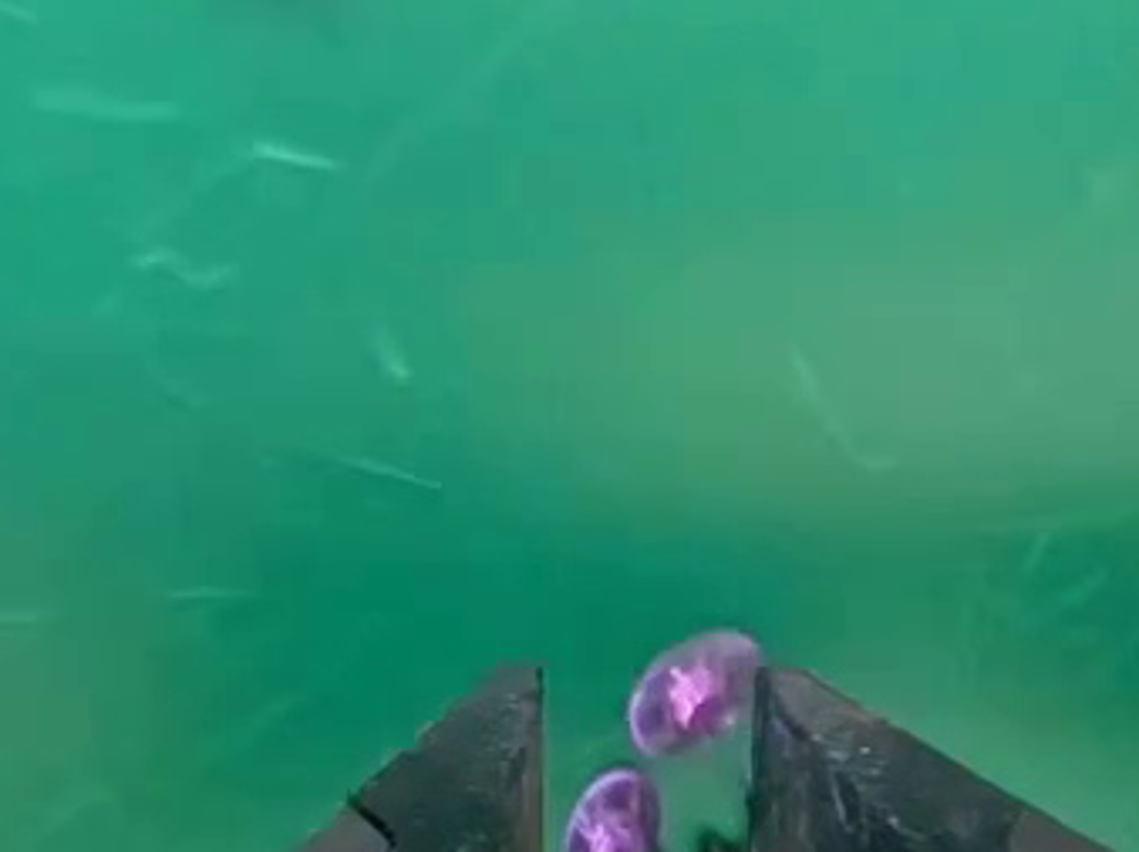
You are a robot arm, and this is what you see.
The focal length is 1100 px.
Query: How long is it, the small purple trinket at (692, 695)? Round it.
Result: About 2 cm
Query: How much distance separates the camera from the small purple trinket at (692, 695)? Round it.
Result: About 18 cm
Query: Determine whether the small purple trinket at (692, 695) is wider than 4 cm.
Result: No
